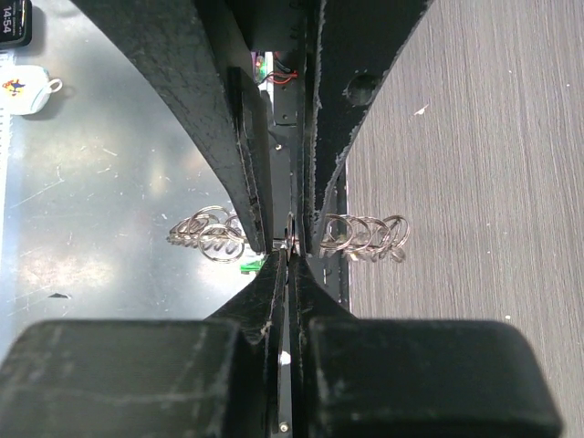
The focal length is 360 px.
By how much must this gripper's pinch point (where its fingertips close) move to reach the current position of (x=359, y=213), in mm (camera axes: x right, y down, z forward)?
(87, -24, 304)

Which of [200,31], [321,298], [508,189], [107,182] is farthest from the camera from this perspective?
[107,182]

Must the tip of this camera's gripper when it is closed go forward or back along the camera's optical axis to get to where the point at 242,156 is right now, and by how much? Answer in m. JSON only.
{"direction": "back", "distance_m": 0.049}

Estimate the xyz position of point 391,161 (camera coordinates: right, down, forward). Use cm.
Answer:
(12.5, -7.3, 45.8)

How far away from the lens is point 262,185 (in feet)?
0.367

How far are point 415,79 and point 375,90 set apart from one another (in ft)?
1.433

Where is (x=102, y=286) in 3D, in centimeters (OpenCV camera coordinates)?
(-25.0, 9.0, 46.5)

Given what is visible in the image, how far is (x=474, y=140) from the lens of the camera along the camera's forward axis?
0.453 metres

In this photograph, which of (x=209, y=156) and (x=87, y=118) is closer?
(x=209, y=156)

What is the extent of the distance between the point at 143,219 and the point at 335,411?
1.590ft

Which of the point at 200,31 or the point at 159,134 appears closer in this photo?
the point at 200,31

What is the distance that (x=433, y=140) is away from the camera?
1.499 ft

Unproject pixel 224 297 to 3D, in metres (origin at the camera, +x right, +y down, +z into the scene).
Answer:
(-0.088, 0.100, 0.455)

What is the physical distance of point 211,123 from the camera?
0.295 ft

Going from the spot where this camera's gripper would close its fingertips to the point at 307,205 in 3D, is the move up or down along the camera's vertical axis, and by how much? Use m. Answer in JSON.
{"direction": "up", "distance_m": 0.022}

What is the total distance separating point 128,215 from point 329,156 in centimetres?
43.7

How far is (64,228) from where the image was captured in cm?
47.7

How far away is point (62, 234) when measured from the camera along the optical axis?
47.6 centimetres

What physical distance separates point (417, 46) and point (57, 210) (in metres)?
0.532

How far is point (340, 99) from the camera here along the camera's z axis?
0.085 meters

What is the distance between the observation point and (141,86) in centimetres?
49.2

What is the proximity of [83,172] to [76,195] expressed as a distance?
0.107 ft

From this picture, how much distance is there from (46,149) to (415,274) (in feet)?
1.714

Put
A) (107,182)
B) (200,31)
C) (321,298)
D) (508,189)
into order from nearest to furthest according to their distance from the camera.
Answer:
(200,31)
(321,298)
(508,189)
(107,182)

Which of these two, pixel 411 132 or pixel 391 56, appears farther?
pixel 411 132

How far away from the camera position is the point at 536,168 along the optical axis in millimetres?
444

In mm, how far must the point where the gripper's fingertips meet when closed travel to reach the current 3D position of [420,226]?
338
